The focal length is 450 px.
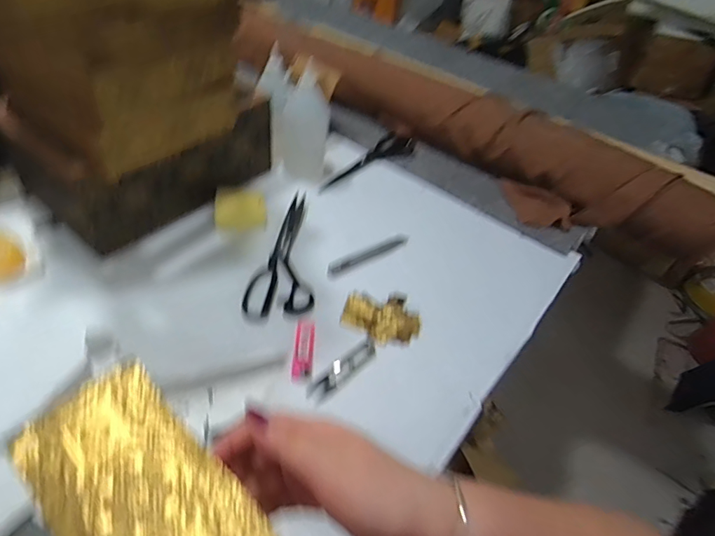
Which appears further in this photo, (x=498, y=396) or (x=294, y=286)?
(x=498, y=396)

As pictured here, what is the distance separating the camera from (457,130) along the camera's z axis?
83.3cm

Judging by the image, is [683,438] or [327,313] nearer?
[327,313]

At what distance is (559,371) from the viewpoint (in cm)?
143.8

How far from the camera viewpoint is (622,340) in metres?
1.520

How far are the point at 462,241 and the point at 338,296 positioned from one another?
238 millimetres

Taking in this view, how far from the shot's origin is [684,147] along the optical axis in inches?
58.74

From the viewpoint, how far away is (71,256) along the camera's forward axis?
58.5 centimetres

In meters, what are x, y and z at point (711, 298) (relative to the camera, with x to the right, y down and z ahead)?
(1.104, 0.091, 1.487)

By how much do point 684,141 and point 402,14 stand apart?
1545 mm

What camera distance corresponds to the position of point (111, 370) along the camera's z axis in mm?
281

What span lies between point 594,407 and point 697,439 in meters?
0.269

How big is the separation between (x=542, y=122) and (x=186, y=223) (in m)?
0.618

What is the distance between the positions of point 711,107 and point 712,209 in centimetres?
138.5

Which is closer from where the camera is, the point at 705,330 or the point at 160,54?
the point at 160,54

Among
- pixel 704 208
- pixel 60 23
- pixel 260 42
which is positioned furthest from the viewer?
pixel 260 42

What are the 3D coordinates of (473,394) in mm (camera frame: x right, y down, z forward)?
(131, 144, 532)

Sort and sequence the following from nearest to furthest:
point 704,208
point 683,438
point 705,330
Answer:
point 704,208 → point 683,438 → point 705,330

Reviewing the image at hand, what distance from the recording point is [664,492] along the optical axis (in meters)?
1.222

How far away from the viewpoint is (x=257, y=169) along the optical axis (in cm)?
75.2

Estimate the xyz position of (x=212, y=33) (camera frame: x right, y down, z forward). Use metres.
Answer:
(-0.174, -0.279, 0.503)

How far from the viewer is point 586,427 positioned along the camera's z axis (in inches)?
52.92

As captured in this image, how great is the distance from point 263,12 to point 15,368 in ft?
3.313
